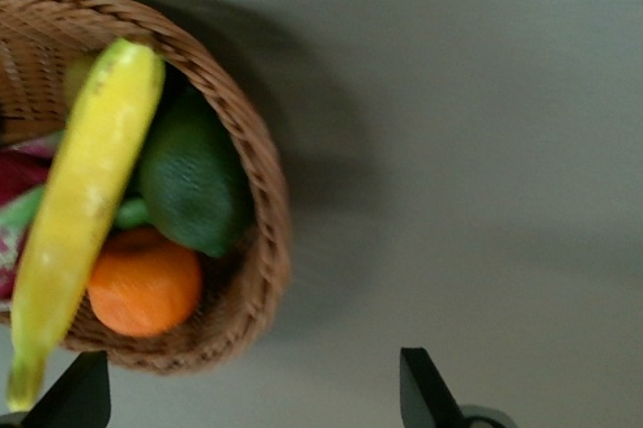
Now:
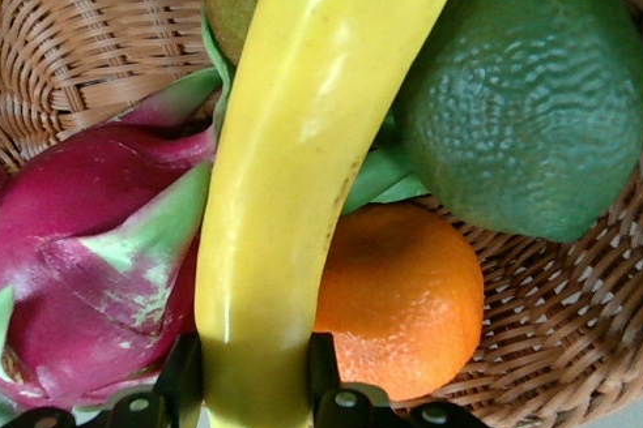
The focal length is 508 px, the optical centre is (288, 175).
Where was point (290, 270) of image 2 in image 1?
[68, 244]
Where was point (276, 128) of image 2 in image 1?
[67, 175]
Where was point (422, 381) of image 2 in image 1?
[145, 324]
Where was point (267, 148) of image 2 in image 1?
[62, 183]
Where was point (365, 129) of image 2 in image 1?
[110, 183]
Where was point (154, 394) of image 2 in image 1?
on the gripper
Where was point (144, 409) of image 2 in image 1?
on the gripper
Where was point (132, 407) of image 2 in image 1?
on the gripper
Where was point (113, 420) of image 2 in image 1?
on the gripper
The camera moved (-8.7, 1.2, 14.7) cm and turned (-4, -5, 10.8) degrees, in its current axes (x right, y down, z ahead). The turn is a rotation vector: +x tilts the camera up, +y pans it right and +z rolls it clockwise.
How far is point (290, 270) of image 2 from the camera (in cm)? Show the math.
Match in image 1: (68, 244)
Lens distortion: small
Corrected for the turn = (68, 244) rotated by (4, 5, -10.8) degrees = (133, 241)
Parallax in x = 133 - 290 = -157 px
Pixels from centre = 133 - 288 = -155 px
Depth = (focal length * move right - pixels from centre * move ahead) / parallax = (508 * (-8.7) - (-155) * 14.7) / (-157) = (-4419.6 - (-2278.5)) / (-157) = -2141.1 / (-157) = 13.6 cm
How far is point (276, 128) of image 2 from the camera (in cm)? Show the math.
Match in image 1: (67, 175)
Lens distortion: small
Corrected for the turn = (67, 175) rotated by (4, 5, -10.8) degrees = (118, 176)
Parallax in x = 118 - 276 = -158 px
Pixels from centre = 118 - 288 = -170 px
Depth = (focal length * move right - pixels from centre * move ahead) / parallax = (508 * (-8.7) - (-170) * 14.7) / (-158) = (-4419.6 - (-2499)) / (-158) = -1920.6 / (-158) = 12.2 cm
